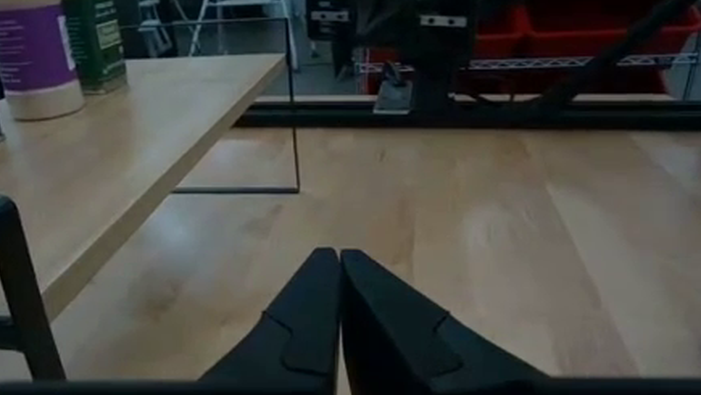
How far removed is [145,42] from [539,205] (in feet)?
10.395

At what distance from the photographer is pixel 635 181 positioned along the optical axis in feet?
1.892

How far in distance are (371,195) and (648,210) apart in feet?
0.849

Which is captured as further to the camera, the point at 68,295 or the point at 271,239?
the point at 271,239

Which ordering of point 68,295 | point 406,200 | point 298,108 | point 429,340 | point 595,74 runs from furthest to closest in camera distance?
point 298,108
point 595,74
point 406,200
point 68,295
point 429,340

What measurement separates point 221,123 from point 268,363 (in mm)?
272

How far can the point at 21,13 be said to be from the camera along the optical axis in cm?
29.3

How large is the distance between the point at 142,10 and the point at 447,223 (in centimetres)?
336.6

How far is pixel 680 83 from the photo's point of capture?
2.366 m

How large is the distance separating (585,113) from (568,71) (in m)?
1.518

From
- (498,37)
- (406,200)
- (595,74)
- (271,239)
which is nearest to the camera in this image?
(271,239)

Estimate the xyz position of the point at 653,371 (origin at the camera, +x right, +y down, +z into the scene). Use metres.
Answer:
(0.177, 0.103, 0.329)

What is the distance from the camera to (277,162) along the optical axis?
2.145 feet

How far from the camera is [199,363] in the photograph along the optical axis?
0.335m

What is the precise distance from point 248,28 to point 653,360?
5.047 m

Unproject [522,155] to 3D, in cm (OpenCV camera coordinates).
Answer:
(20.4, -5.1, 64.9)

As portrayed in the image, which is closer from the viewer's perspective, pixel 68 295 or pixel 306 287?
pixel 306 287

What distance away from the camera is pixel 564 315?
0.376 metres

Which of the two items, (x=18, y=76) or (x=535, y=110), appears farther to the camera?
(x=535, y=110)

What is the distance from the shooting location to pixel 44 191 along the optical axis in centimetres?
21.8

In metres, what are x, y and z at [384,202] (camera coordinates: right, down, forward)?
(0.033, 0.005, 0.543)

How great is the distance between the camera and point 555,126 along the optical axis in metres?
0.740

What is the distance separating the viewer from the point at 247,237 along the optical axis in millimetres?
484
